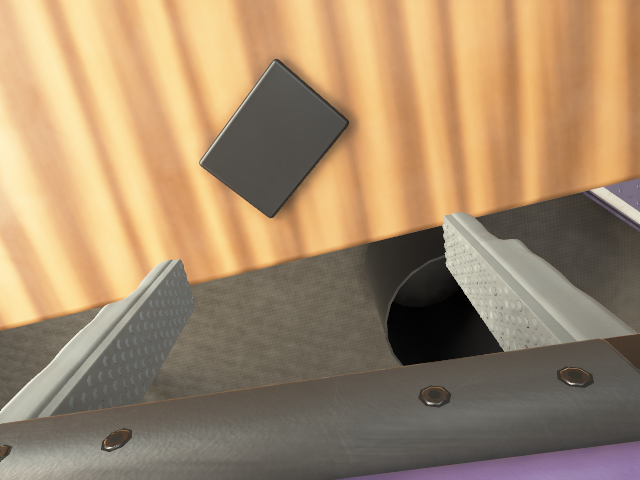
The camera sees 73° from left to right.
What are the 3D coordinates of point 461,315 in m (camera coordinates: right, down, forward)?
(0.382, 0.204, 1.168)

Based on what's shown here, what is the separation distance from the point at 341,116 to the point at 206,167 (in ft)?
0.400

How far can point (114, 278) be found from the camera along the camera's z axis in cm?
40.9

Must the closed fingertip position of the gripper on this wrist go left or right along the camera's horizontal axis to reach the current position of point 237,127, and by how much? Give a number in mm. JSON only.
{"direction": "left", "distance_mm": 66}

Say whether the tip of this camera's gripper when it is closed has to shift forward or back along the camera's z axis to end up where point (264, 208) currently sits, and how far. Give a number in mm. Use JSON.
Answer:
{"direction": "forward", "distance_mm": 196}

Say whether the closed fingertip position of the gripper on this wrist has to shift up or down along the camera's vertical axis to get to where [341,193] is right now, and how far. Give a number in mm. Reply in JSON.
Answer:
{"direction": "up", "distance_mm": 51}

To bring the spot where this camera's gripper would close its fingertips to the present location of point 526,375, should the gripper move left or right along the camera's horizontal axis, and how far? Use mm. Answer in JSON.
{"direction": "right", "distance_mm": 34}

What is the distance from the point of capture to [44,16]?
1.101ft

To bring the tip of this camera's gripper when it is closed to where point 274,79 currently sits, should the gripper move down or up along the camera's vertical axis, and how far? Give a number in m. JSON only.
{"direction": "up", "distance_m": 0.138}

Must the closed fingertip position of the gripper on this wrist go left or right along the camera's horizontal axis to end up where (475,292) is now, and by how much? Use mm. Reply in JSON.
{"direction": "right", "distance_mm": 54}

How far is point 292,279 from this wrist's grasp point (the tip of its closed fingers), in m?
1.059

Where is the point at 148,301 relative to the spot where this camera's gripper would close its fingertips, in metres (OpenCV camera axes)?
(-0.057, 0.011, -0.035)

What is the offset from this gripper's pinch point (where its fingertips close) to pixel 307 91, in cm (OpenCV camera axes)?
(-0.8, -13.0, 16.5)

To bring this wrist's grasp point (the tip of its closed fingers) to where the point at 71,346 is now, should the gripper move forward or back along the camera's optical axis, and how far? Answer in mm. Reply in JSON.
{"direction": "back", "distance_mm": 61}

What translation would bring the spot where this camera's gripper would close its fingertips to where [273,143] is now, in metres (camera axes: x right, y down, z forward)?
(-0.037, -0.091, 0.178)

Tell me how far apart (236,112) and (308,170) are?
76 mm

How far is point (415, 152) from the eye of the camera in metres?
0.376

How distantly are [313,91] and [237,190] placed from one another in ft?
0.344

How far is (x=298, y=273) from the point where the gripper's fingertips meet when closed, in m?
1.051

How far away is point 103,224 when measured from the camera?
391mm
